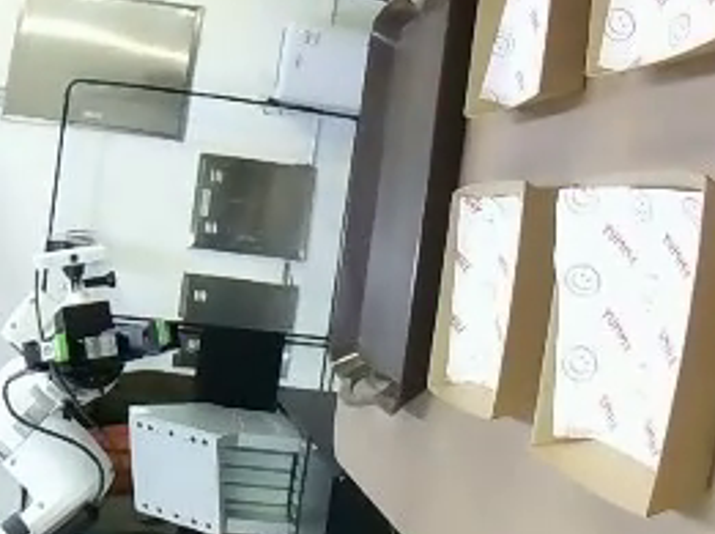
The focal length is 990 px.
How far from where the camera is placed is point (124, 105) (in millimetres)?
4383

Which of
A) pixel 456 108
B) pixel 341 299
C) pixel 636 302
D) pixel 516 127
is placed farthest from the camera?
pixel 341 299

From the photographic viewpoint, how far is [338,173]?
15.285ft

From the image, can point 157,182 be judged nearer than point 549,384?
No

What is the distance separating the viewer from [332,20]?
4583 millimetres

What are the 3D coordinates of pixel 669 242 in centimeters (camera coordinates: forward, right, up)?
(43.3, 14.0, 1.3)

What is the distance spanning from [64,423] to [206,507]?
110.8 centimetres

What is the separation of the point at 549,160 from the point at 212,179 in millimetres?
4005

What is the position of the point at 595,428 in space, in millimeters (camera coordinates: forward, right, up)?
(490, 122, -80)

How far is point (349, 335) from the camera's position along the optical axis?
1.050m

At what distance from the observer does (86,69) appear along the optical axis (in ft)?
14.224

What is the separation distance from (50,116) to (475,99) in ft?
12.803

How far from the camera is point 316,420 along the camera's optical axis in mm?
1988

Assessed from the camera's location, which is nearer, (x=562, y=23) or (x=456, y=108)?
(x=562, y=23)

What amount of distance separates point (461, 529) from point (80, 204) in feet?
12.898

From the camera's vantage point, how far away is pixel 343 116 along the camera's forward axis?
15.350 feet

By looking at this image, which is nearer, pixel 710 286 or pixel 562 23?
pixel 710 286

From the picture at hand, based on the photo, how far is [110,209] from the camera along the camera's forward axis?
14.405 ft

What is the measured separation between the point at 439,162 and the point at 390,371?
220 mm

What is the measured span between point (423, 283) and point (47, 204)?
382.4 centimetres

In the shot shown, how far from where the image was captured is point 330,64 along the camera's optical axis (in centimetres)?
452.5

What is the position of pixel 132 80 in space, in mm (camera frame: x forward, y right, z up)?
(4391, -1006, 862)

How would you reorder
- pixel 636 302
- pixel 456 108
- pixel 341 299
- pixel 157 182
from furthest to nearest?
pixel 157 182
pixel 341 299
pixel 456 108
pixel 636 302
